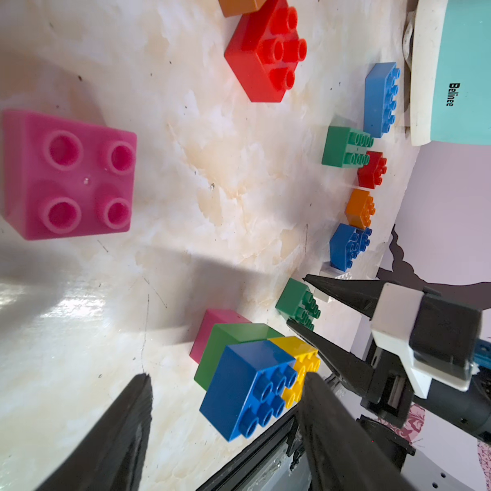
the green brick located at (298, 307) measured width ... 2.9 cm
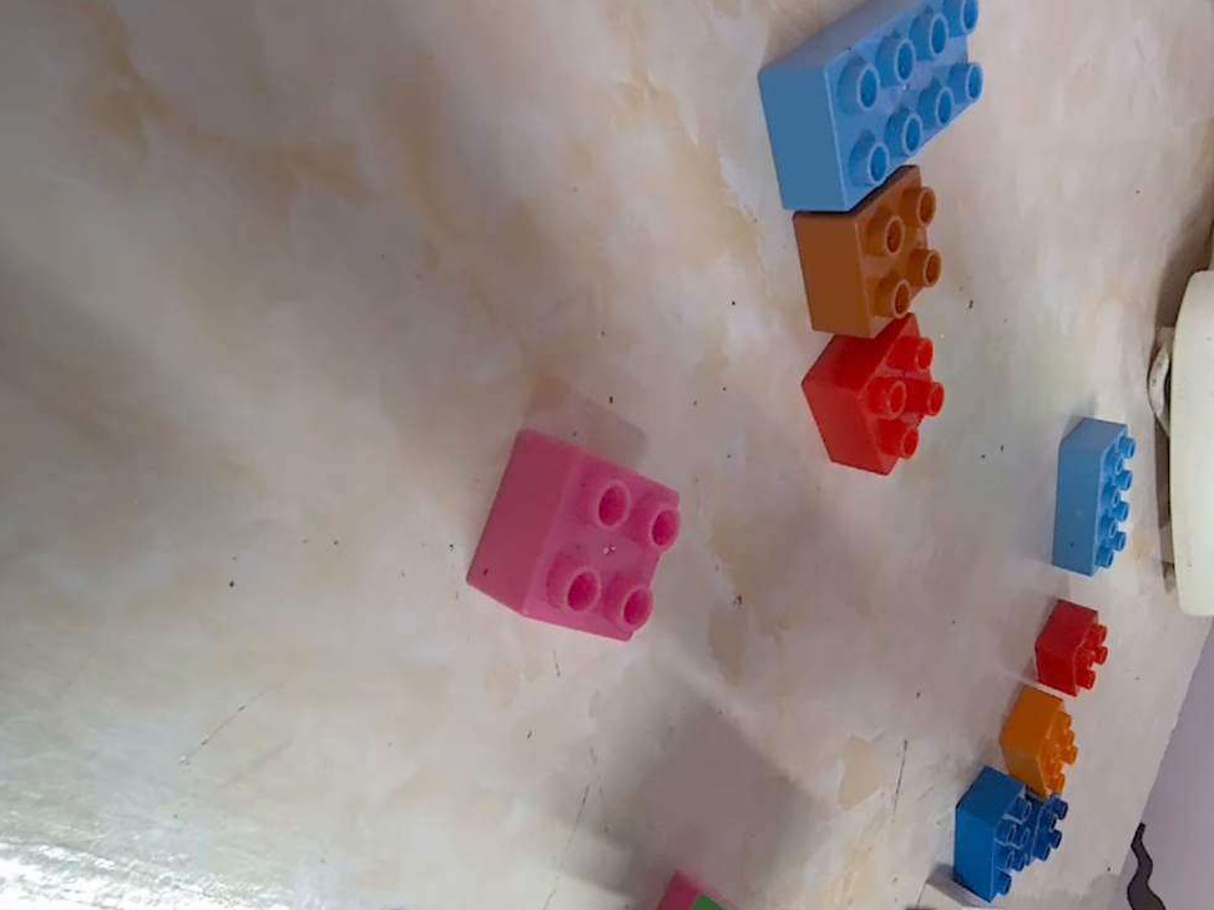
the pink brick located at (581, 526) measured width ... 3.5 cm
